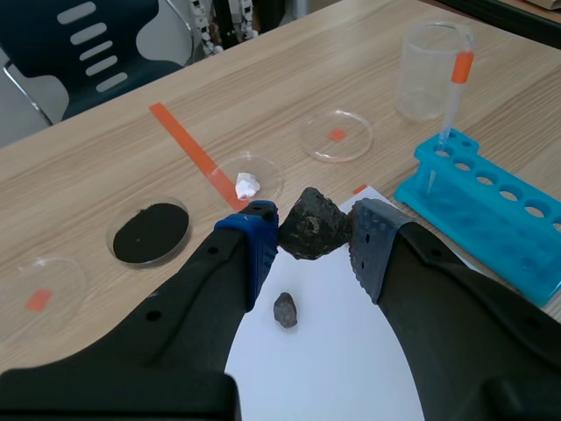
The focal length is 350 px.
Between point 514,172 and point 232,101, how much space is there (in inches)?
14.68

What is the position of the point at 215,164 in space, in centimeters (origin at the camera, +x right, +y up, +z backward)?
(-8.4, 6.5, -42.6)

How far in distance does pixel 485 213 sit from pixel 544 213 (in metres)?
0.068

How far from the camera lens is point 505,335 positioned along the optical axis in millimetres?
71

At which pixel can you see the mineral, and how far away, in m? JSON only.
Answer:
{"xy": [308, 230], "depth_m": 0.138}

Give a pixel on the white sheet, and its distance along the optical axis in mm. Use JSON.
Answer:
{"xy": [326, 352], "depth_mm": 281}

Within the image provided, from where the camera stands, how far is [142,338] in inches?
2.79

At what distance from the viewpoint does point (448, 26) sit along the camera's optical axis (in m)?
0.415

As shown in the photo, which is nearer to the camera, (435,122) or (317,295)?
(317,295)

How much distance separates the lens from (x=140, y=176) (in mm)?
423

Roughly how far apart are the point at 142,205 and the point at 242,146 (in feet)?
0.465

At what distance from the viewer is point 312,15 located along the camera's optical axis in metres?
0.646

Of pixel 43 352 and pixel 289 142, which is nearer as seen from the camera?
pixel 43 352

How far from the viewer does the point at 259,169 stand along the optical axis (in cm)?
41.3

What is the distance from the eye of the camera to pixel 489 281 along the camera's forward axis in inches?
3.37

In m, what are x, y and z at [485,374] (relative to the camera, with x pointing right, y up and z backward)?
(0.045, -0.035, -0.076)

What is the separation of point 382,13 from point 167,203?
0.536 m

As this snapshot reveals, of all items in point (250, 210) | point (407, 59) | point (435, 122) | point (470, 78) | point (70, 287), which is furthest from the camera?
point (470, 78)

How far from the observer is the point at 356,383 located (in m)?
0.265

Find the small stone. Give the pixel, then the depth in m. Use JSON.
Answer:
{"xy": [285, 309], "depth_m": 0.287}
